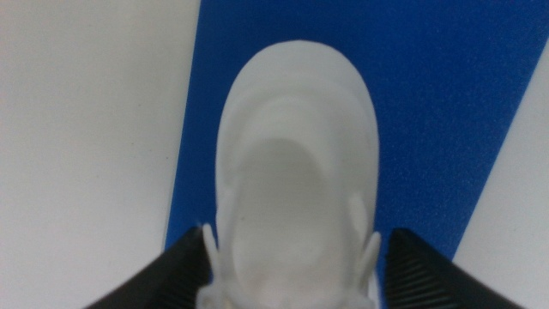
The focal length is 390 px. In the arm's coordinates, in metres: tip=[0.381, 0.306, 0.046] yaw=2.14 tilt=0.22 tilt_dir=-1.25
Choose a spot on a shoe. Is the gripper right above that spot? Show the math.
Shoe: at (295, 172)
Going straight down, the gripper lands at: (305, 226)
Offset right in the image ≈ -0.005 m
Offset up in the image ≈ 0.018 m
Image right, in the arm's axes = (cos(yaw), sin(yaw)) = (cos(2.14), sin(2.14)) = (-0.539, 0.842)
Image up, in the arm's axes = (-sin(yaw), cos(yaw)) = (-0.842, -0.539)
Move = offset right × image right + offset up × image up = -0.005 × (-0.539, 0.842) + 0.018 × (-0.842, -0.539) = (-0.012, -0.014) m
New position = tip + move = (0.381, 0.306) + (-0.012, -0.014) = (0.369, 0.292) m
Length of the move = √((-0.012)² + (-0.014)²) = 0.018 m
Lined up (within 0.02 m)? 0.018 < 0.02, so yes
